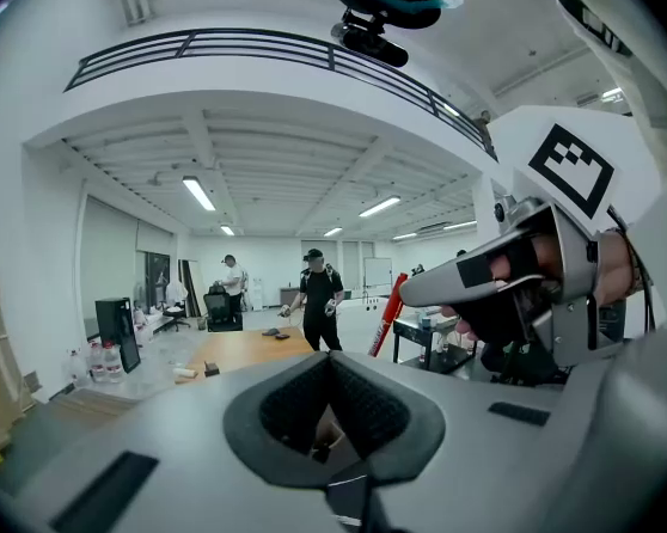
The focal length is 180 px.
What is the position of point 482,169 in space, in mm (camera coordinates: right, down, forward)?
(1945, -1263, 1804)

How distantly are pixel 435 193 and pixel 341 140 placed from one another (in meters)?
1.963

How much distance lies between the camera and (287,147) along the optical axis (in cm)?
193.7

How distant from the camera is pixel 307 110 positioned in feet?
3.870

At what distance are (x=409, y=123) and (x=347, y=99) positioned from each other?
0.648 metres

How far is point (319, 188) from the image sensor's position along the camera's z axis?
2.991 m

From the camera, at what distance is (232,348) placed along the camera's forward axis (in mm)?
1419

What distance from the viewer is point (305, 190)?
10.113 ft

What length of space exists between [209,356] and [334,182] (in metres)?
2.813

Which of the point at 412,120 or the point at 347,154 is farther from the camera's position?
the point at 347,154

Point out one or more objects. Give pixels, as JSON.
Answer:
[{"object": "pen", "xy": [387, 316]}]

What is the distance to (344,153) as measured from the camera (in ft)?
6.707

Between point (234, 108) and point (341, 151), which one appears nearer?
point (234, 108)

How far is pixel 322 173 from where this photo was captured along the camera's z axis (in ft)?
8.337

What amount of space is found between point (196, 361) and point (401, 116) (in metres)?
2.711

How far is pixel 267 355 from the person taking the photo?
1.398 m

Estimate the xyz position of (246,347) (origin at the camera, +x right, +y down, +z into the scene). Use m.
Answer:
(-0.798, 0.751, 1.494)

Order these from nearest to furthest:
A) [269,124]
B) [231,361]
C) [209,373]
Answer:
[209,373], [231,361], [269,124]
